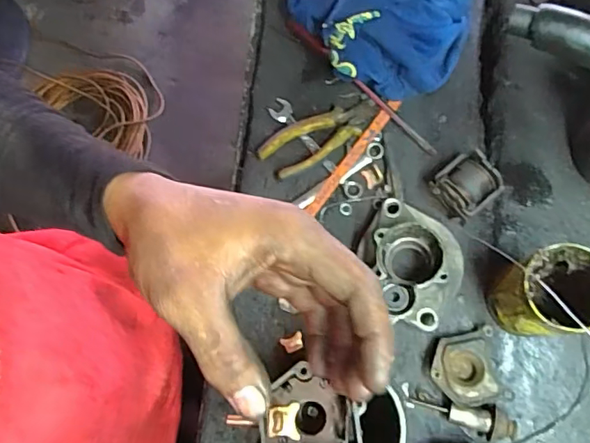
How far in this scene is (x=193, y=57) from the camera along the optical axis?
163.4 cm

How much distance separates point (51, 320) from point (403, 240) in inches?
13.16

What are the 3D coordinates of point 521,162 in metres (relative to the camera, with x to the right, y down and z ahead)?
(0.251, -0.065, 0.587)

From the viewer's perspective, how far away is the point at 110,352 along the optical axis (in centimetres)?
47.9

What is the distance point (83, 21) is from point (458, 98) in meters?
1.407

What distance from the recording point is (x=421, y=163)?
0.597 meters

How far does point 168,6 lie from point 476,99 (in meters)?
1.290

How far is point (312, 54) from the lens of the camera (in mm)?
639

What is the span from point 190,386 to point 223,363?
938 millimetres

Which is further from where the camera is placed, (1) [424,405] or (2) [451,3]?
(2) [451,3]

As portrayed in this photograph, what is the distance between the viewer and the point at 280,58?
64.3 cm

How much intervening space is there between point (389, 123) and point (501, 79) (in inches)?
5.80

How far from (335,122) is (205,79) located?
43.83 inches

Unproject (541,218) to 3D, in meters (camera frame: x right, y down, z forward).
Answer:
(0.267, -0.003, 0.573)

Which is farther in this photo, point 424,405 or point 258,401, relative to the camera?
point 424,405

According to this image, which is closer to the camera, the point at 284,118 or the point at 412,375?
the point at 412,375

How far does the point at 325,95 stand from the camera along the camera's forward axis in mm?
630

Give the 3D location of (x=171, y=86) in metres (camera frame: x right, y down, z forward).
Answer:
(-0.380, -0.416, 1.629)

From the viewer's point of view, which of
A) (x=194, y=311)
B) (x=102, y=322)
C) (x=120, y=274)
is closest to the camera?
(x=194, y=311)

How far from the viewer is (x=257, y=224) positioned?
24.6cm

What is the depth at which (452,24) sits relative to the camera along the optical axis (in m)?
0.590

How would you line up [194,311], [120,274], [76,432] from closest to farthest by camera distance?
1. [194,311]
2. [76,432]
3. [120,274]

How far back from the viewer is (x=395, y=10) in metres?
0.557
